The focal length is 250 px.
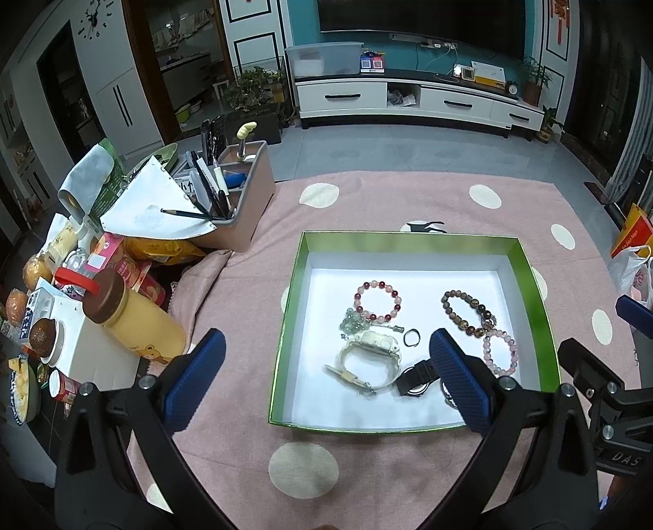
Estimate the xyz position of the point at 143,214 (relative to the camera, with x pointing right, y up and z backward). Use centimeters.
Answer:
(-28.8, 6.9, -31.4)

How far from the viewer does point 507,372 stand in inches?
8.48

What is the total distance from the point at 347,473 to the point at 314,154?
149.7 centimetres

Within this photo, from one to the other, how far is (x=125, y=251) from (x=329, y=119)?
5.546 feet

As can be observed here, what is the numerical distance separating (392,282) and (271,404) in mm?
210

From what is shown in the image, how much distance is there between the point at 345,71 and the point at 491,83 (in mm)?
1257

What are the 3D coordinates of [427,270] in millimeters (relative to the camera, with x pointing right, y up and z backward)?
(136, -17, -319)

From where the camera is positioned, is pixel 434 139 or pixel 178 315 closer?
pixel 178 315

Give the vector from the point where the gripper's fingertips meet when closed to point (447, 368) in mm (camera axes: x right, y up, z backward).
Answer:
(51, -11, 43)

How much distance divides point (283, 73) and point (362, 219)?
5.650 ft

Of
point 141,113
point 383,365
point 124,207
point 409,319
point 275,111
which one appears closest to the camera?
point 383,365

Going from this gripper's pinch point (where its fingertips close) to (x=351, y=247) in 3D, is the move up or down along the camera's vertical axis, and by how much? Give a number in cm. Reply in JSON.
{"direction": "up", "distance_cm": 4.8}

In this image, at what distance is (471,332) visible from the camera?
0.254 m

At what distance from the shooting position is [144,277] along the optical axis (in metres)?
0.279

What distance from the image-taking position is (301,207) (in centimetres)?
42.0

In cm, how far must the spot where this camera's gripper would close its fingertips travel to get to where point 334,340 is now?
15.7

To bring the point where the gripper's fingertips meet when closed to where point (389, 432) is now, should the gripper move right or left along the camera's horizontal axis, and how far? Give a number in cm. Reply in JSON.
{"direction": "right", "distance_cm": 4.8}

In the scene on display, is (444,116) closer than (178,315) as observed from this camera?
No

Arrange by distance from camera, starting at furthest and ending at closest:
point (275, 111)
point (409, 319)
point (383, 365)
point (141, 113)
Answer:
point (141, 113) → point (275, 111) → point (409, 319) → point (383, 365)

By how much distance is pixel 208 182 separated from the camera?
33.2cm

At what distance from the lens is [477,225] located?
0.366m

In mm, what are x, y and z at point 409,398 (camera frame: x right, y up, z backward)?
(87, -147, -224)

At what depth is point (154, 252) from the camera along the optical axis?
271 mm

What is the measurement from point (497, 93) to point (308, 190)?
6.188ft

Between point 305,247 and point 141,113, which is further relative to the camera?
point 141,113

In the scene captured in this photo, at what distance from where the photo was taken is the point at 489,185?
0.429 metres

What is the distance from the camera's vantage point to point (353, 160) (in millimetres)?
1348
